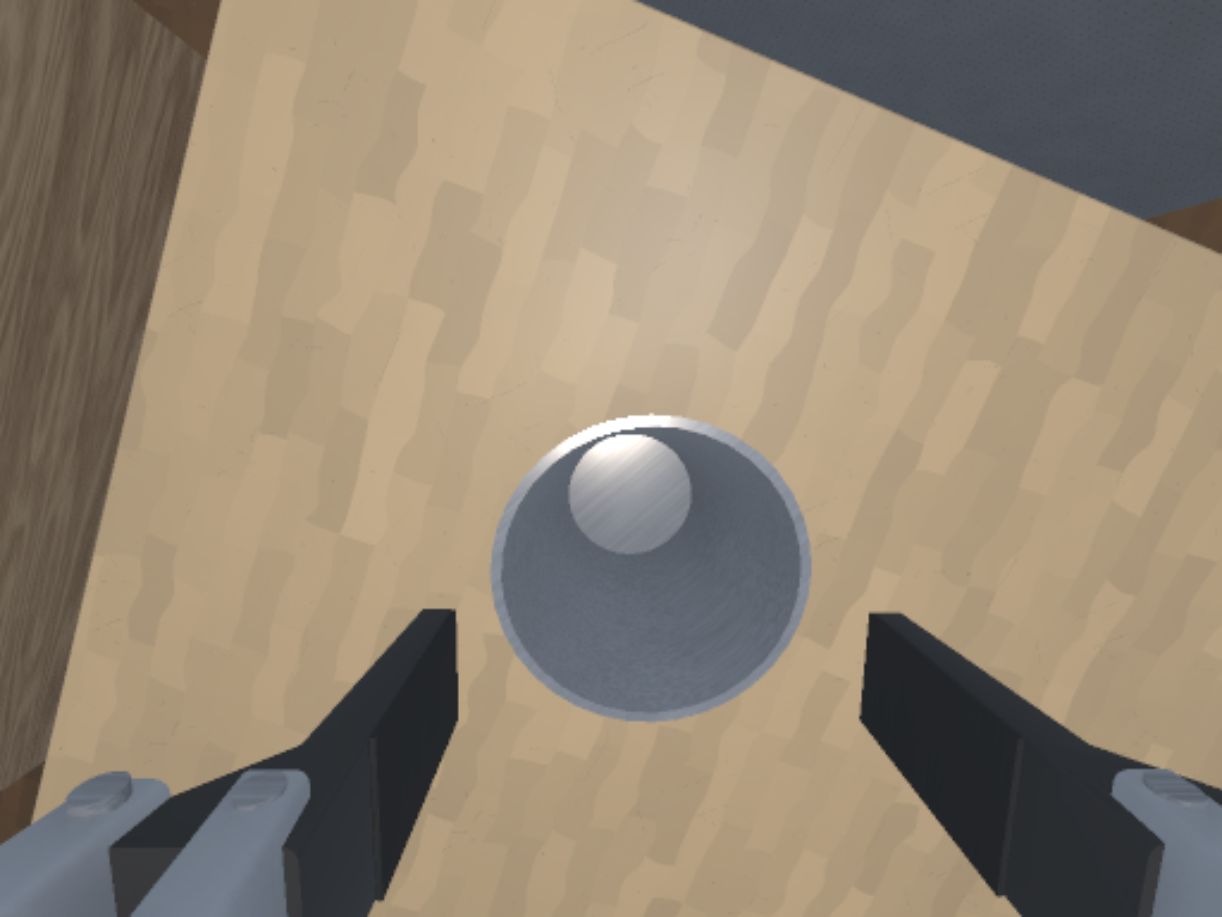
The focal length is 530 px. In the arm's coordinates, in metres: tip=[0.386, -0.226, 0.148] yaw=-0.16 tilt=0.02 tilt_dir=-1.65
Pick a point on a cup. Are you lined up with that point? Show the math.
Cup: pixel (650, 569)
Spot straight below the gripper: (624, 495)
Gap right in the image ≈ 0.011 m
Gap up in the image ≈ -0.030 m
Image right, in the arm's axes = (cos(yaw), sin(yaw)) = (cos(-0.16), sin(-0.16)) = (0.987, -0.159)
Image up, in the arm's axes = (-sin(yaw), cos(yaw)) = (0.159, 0.987)
Move = gap right × image right + gap up × image up = 0.011 × (0.987, -0.159) + (-0.030) × (0.159, 0.987) = (0.006, -0.031) m
Target = tip + move = (0.386, -0.226) + (0.006, -0.031) = (0.392, -0.257) m
Distance to move = √(0.006² + (-0.031)²) = 0.032 m
Lined up (within 0.02 m)? 0.032 ≥ 0.02, so no
